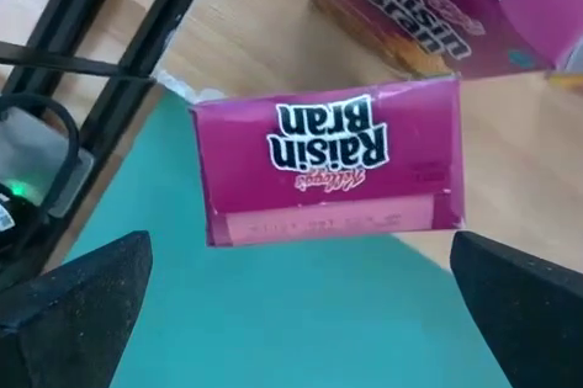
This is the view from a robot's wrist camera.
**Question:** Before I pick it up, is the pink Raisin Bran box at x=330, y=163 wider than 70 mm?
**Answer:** nope

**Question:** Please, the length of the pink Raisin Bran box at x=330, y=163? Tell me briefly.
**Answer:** Somewhere around 67 mm.

